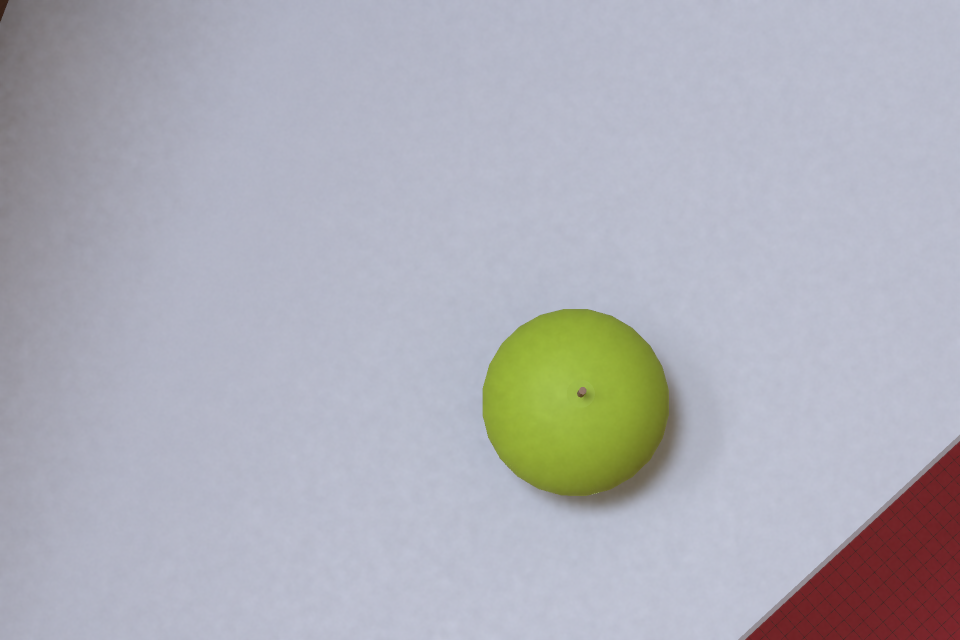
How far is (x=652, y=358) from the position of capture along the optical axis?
59.5 centimetres

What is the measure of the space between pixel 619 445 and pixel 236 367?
0.500 ft

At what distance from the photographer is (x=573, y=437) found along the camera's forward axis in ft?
1.893

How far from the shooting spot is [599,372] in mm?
579

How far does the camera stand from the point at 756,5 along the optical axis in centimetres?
66.0

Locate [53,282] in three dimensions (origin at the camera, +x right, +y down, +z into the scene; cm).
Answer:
(-16.1, -1.4, 64.3)

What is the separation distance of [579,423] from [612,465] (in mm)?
20

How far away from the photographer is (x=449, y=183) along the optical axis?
64.9 cm

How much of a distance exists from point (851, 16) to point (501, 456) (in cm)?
22.3

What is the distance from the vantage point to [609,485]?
0.594m

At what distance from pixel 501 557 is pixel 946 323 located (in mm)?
189

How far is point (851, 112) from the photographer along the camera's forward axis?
25.77 inches

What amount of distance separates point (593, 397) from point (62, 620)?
21.4 centimetres

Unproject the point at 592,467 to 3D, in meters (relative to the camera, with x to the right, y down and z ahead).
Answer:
(0.038, 0.050, 0.582)

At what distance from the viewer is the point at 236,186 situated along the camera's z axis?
0.649m

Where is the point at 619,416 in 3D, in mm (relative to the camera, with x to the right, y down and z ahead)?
(47, 33, 578)

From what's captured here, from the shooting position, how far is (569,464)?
1.907 feet

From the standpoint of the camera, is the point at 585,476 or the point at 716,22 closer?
the point at 585,476

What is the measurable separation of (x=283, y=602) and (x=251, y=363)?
89 millimetres

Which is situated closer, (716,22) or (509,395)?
(509,395)
